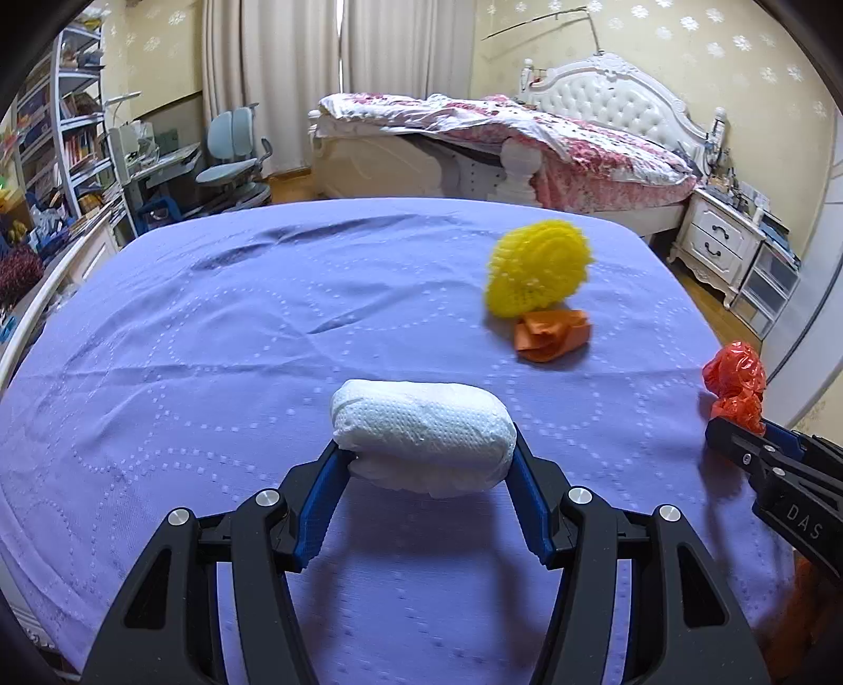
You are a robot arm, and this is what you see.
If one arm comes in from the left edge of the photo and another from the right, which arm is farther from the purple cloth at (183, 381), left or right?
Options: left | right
right
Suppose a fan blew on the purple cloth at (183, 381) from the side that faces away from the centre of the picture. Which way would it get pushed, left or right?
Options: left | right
right
